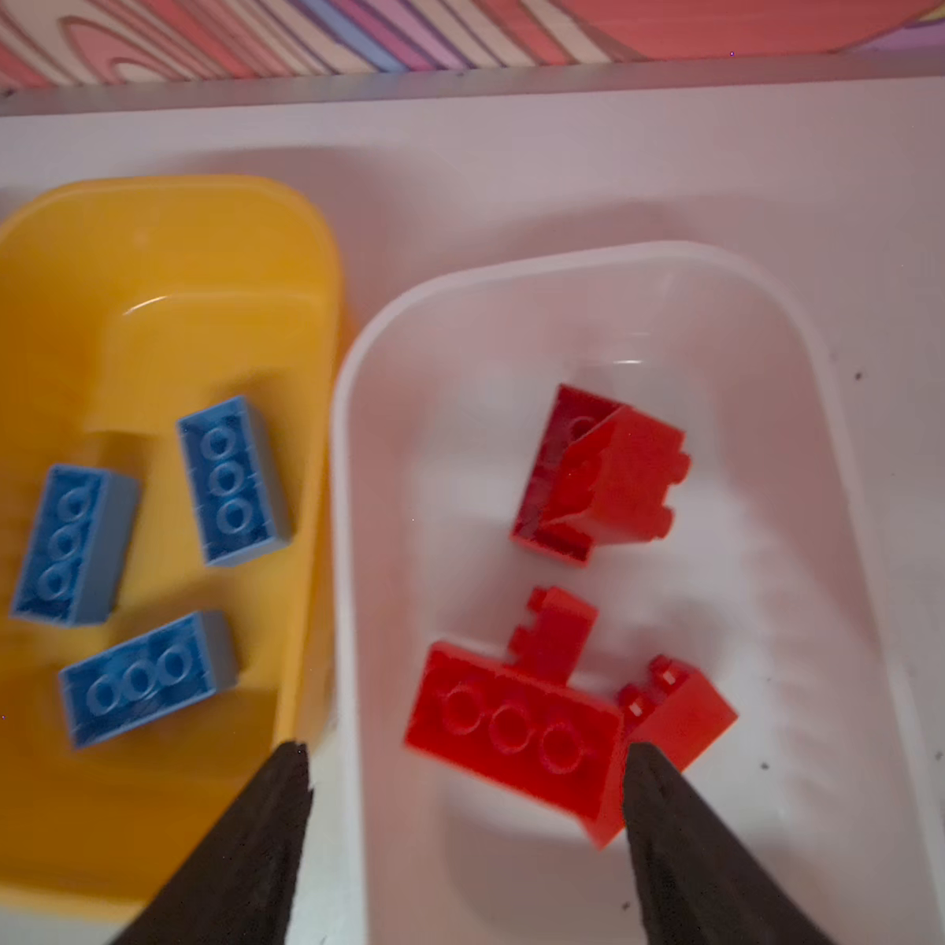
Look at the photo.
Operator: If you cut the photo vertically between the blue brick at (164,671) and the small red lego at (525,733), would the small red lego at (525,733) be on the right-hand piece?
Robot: yes
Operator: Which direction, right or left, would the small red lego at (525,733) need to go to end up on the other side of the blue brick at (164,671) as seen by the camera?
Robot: left
